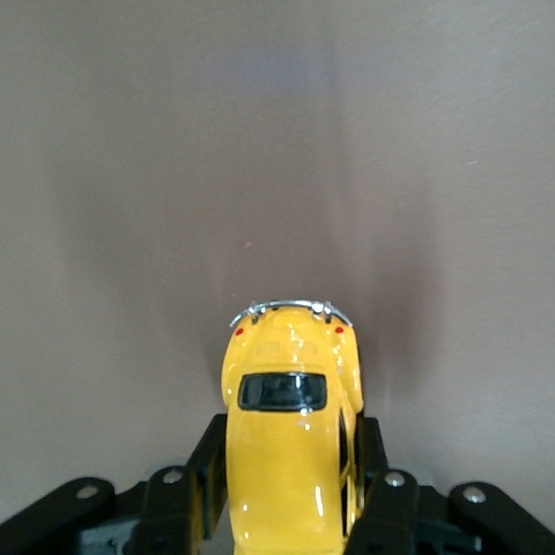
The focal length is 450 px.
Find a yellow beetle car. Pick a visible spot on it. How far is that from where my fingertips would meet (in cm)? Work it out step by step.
Where the fingertips would meet: at (298, 442), depth ≈ 16.4 cm
Yellow beetle car: at (293, 396), depth ≈ 12.8 cm
Forward = object depth - fingertip depth = 12.8 - 16.4 = -3.6 cm
Right of the fingertips ≈ 0.1 cm
Down from the fingertips ≈ -2.6 cm
Straight-line distance = sqrt(forward^2 + right^2 + down^2) = sqrt((-3.6)^2 + 0.1^2 + (-2.6)^2) = 4.4 cm
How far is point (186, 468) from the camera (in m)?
0.121
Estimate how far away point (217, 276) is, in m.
0.169
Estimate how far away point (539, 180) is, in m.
0.150
